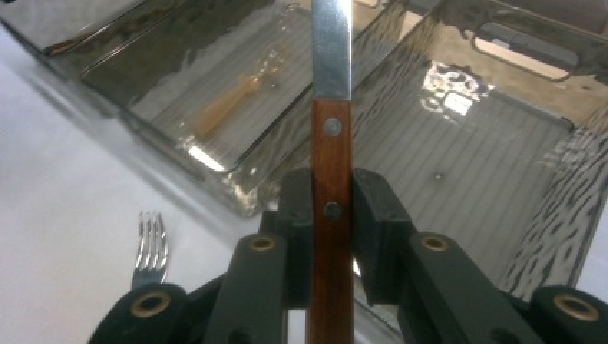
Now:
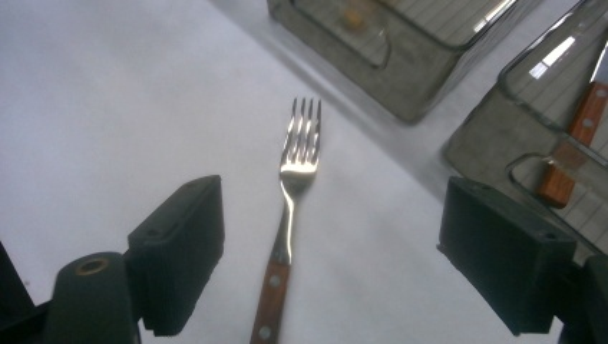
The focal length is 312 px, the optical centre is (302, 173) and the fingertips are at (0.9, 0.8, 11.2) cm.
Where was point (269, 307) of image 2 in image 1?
out of view
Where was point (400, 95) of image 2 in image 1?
[228, 198]
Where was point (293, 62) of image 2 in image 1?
[152, 177]
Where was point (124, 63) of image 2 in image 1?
out of view
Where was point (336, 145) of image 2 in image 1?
[184, 247]
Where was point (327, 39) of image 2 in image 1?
[167, 158]
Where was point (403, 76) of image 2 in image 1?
[215, 187]
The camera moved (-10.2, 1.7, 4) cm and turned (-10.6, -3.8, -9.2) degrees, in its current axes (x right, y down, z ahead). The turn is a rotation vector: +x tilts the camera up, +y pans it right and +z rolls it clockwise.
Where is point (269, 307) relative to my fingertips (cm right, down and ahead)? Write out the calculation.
Match in image 1: out of view, so can't triangulate
Depth by eye ≈ 17.3 cm
Right of the camera = (x − centre x) × depth / focal length = (269 − 302) × 17.3 / 312 = -1.8 cm
Down from the camera = (y − centre y) × depth / focal length = (307 − 173) × 17.3 / 312 = 7.4 cm
Offset = (right, down, depth) − fingertips = (-1.8, 7.4, 17.3) − (0.9, 0.8, 11.2) = (-2.7, 6.6, 6.1) cm
If I closed now, would that point be between the fingertips? no
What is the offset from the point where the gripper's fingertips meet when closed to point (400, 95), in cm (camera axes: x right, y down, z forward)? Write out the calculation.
Match in image 1: (228, 198)
Lens distortion: small
Without the rotation = (228, 198) rotated by (10.6, 3.8, 9.2) degrees = (251, 130)
Disparity in x = 251 − 400 = -149 px
Pixels from centre = 251 − 302 = -51 px
Depth = (focal length × move right − pixels from centre × move ahead) / disparity = (312 × (-10.2) − (-51) × 4) / (-149) = (-3182.4 − (-204)) / (-149) = -2978.4 / (-149) = 20.0 cm
Right of the camera = (x − centre x) × depth / focal length = (400 − 302) × 20.0 / 312 = 6.3 cm
Down from the camera = (y − centre y) × depth / focal length = (95 − 173) × 20.0 / 312 = -5.0 cm
Offset = (right, down, depth) − fingertips = (6.3, -5.0, 20.0) − (0.9, 0.8, 11.2) = (5.4, -5.8, 8.8) cm
If I closed now, would that point be between the fingertips? no
